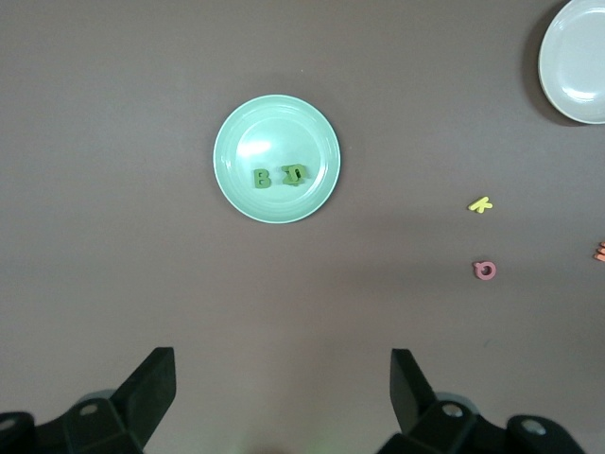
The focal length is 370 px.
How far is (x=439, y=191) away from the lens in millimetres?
612

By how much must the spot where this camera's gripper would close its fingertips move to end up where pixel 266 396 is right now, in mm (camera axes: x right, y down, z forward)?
(-62, 242, 506)

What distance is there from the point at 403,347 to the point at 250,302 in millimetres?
286

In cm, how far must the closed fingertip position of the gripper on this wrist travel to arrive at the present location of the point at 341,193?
46.9

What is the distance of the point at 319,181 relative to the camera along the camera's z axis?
599 millimetres

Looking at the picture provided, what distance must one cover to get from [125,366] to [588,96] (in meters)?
0.91

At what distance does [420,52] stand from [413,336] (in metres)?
0.48

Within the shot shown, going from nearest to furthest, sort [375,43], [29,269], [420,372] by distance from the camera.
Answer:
1. [420,372]
2. [375,43]
3. [29,269]

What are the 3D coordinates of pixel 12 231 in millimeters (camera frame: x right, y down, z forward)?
(-496, 0, 614)

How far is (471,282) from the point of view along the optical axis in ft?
2.09

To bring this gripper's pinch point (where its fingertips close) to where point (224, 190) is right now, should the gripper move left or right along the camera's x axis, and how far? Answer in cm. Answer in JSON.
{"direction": "left", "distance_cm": 11.8}

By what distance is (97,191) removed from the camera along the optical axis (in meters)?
0.61

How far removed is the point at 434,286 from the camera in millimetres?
639

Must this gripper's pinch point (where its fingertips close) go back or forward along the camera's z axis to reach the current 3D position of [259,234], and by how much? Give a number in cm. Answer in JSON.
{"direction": "forward", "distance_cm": 45.7}

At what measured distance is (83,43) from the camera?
56.8 centimetres

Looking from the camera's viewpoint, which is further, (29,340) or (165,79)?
(29,340)

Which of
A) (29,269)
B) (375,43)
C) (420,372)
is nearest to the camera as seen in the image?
(420,372)

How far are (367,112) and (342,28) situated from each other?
132mm

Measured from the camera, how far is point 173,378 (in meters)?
0.15

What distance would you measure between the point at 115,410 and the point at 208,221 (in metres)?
0.53

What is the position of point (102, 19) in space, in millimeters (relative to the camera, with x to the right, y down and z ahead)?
(-315, -328, 563)

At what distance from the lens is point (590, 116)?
1.897ft

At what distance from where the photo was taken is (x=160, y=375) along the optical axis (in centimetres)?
13.6

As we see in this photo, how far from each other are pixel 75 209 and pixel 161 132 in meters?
0.20

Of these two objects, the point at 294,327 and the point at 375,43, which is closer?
the point at 375,43

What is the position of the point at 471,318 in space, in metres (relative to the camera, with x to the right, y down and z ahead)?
(0.295, 0.155, 0.649)

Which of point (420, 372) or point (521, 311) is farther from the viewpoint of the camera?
point (521, 311)
